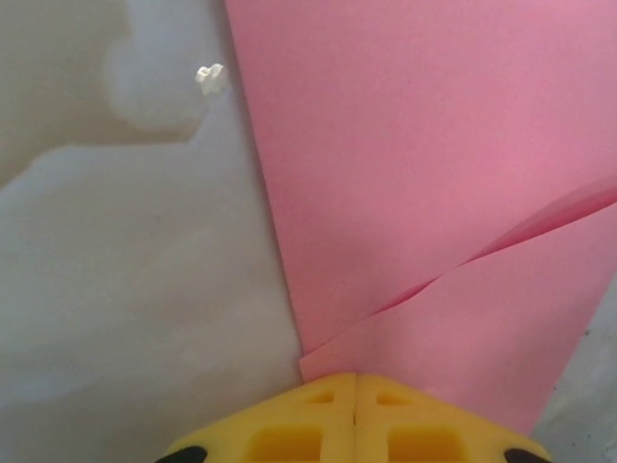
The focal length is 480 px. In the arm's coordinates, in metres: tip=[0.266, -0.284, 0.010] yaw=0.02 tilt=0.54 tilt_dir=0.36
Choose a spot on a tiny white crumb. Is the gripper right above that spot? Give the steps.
Tiny white crumb: at (210, 76)
Spot straight below the gripper: (354, 396)
Gap right in the image ≈ -0.023 m
Gap up in the image ≈ 0.060 m
Image right, in the arm's axes = (cos(yaw), sin(yaw)) = (cos(0.02), sin(0.02)) = (1.000, 0.020)
Image up, in the arm's axes = (-sin(yaw), cos(yaw)) = (-0.020, 1.000)
Move = gap right * image right + gap up * image up = -0.023 * (1.000, 0.020) + 0.060 * (-0.020, 1.000) = (-0.024, 0.060) m
Goal = tip + move = (0.266, -0.284) + (-0.024, 0.060) = (0.242, -0.224) m
Length of the move = sqrt((-0.024)^2 + 0.060^2) = 0.065 m
Lined up (within 0.02 m)? 0.065 >= 0.02, so no
